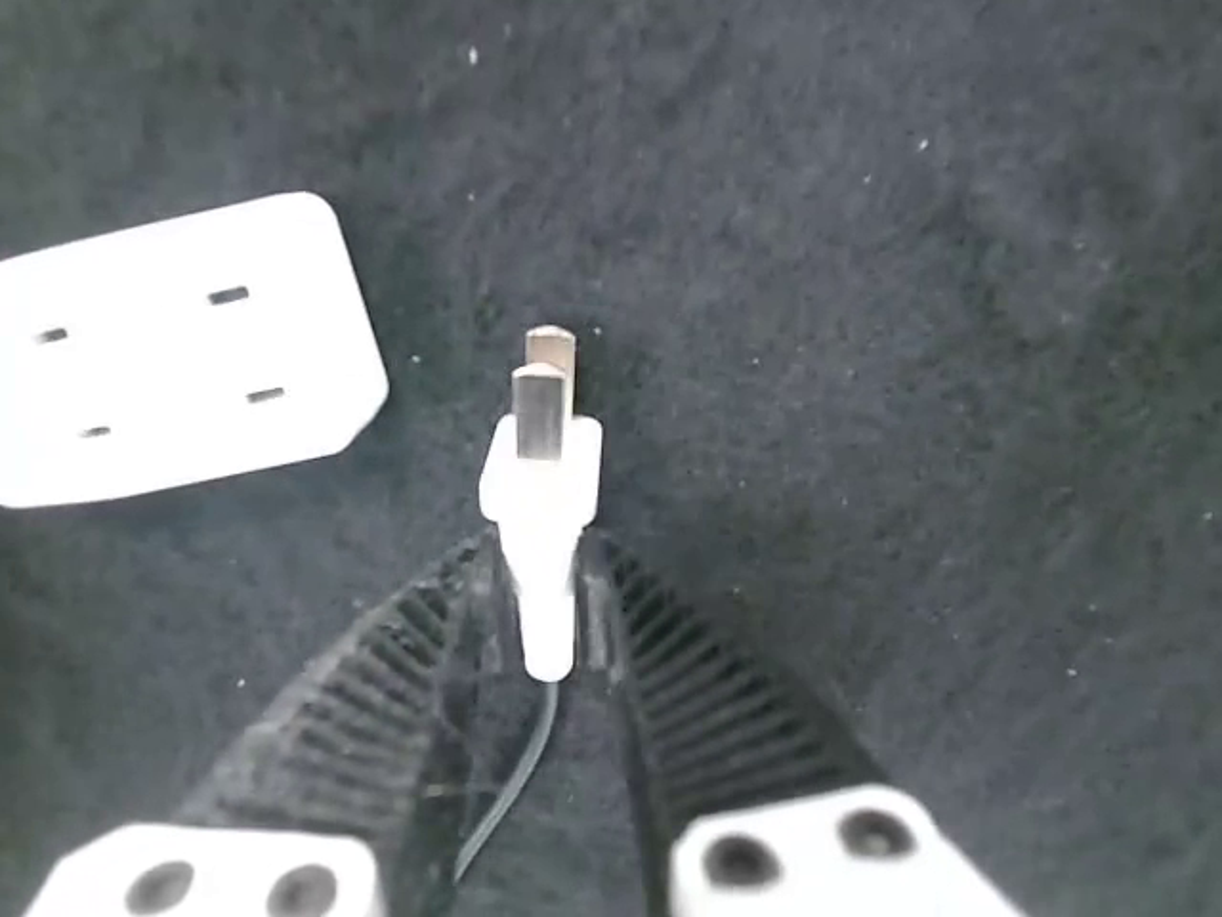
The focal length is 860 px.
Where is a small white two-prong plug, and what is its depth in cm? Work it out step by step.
Position in the image: (543, 503)
Edge pixels: (519, 618), (563, 331)
Size in the image = √((563 − 519)² + (618 − 331)²) = 290 px
Actual size ≈ 4.1 cm
Depth = focal length × actual size / size in the image = 860 × 4.1 / 290 = 12.2 cm
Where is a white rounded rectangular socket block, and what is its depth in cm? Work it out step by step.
Position in the image: (174, 348)
Edge pixels: (146, 226), (202, 480)
Size in the image = √((202 − 146)² + (480 − 226)²) = 260 px
Actual size ≈ 3.0 cm
Depth = focal length × actual size / size in the image = 860 × 3.0 / 260 = 9.9 cm
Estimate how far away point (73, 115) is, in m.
0.109
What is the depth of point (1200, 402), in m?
0.126
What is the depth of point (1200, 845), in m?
0.152
